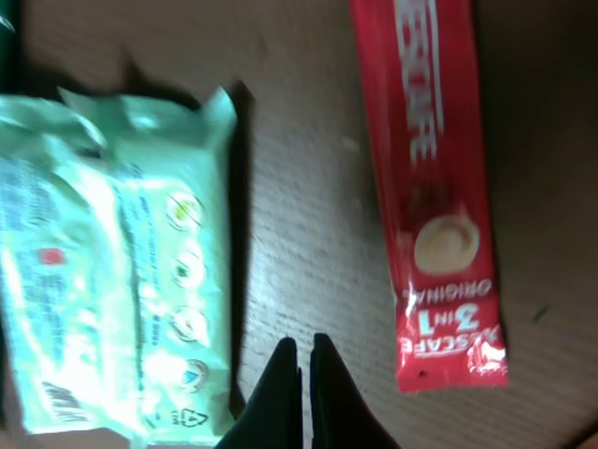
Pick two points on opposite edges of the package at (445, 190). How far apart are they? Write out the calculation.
Physical size ≈ 2.9 cm
Endpoints: (380, 197), (484, 187)
Size in pixels = √((484 - 380)² + (197 - 187)²) = 104 px
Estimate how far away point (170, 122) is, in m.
0.116
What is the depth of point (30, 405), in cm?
14.5
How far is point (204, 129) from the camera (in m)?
0.117
